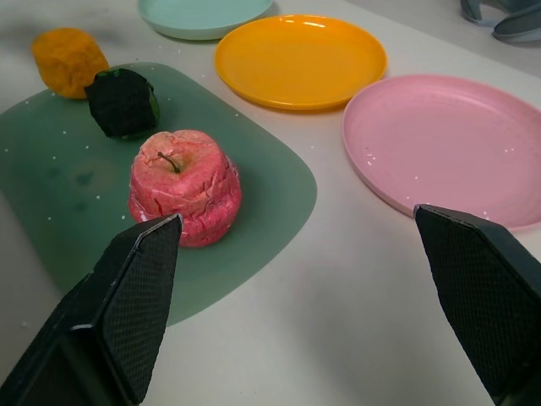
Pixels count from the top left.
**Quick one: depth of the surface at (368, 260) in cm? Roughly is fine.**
24 centimeters

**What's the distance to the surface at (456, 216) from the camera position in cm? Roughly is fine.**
8 centimeters

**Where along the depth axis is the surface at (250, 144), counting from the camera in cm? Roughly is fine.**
31 centimeters

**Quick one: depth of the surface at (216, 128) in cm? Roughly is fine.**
33 centimeters

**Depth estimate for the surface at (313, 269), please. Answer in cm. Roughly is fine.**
24 centimeters

